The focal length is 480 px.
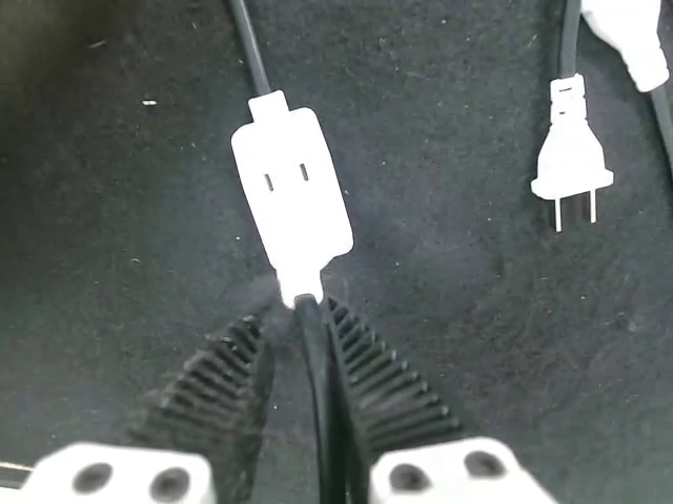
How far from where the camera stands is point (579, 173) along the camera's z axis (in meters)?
0.159

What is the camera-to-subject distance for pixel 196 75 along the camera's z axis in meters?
0.152

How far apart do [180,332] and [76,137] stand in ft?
0.260

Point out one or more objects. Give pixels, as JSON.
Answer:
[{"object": "black cord", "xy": [311, 335]}]

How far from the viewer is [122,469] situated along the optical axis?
0.071 m

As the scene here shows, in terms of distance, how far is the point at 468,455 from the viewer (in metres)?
0.076

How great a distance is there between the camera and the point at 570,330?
196 millimetres

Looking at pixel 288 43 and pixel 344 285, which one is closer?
pixel 288 43

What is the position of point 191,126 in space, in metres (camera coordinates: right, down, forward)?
(-0.046, -0.039, 0.158)

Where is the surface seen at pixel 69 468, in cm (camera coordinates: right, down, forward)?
(-3.9, 3.3, 7.1)

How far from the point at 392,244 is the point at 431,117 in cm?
4.7

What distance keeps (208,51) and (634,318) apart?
0.191 m

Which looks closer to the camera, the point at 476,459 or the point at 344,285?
the point at 476,459

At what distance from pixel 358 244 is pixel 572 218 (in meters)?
0.080

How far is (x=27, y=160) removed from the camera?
15.9 cm

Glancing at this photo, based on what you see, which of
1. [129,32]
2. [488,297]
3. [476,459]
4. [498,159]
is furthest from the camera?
[488,297]

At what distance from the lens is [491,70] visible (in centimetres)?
15.7

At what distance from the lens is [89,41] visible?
0.483ft
